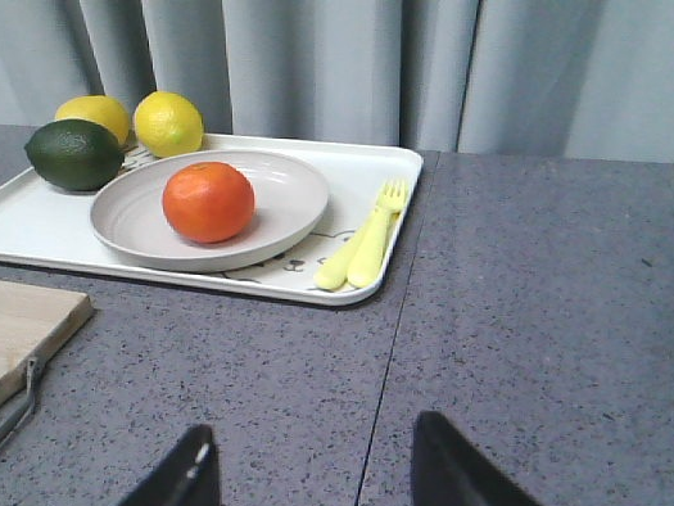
[request] After mirroring the image left-to-right, would the orange located at (208, 202) sit to the left or right of the fork located at (366, 263)?
[reply] right
[request] Seen from behind a backlit sign showing this photo, does the fork located at (366, 263) appear to the right or left of the orange located at (208, 202)?
[reply] left
[request] If this photo were mirrored left to right, would the plate located at (129, 224) end up on the right half?
[reply] yes
